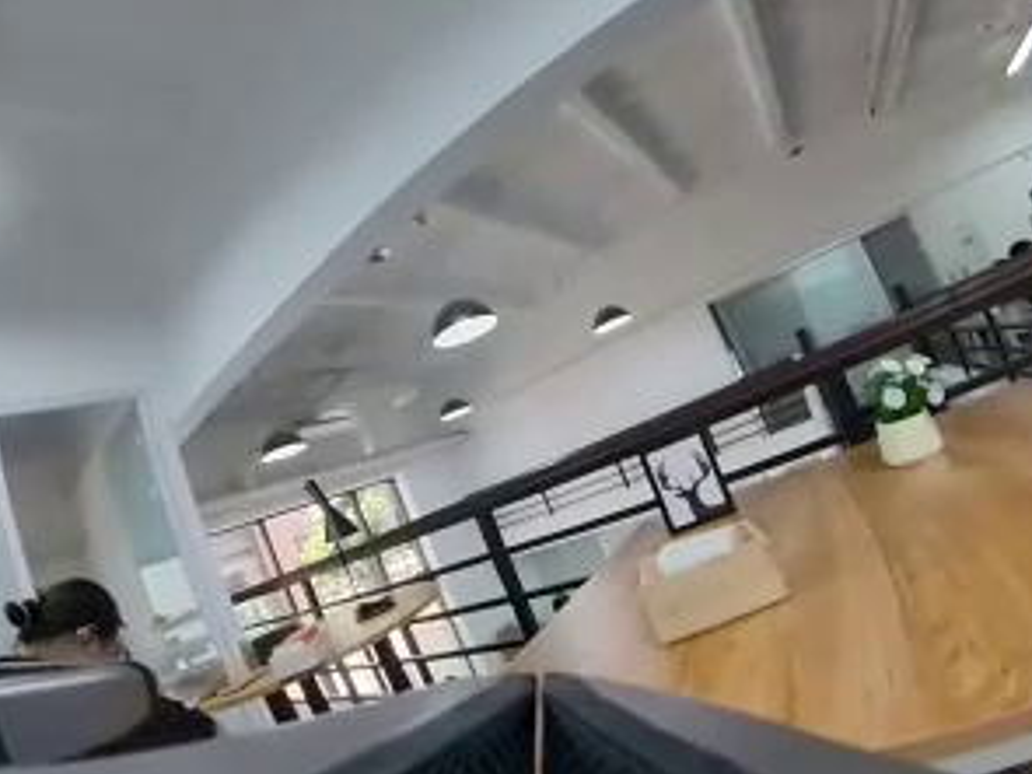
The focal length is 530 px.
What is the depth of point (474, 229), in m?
5.13
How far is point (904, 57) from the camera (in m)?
3.78
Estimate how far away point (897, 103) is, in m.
4.75
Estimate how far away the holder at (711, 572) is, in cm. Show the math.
Real size ≈ 16.5 cm
Edge pixels: (640, 605), (770, 553)
Apparent size = √((770 − 640)² + (605 − 553)²) = 140 px
Distance from the camera = focal length × real size ÷ apparent size = 530 × 16.5 ÷ 140 = 62.5 cm
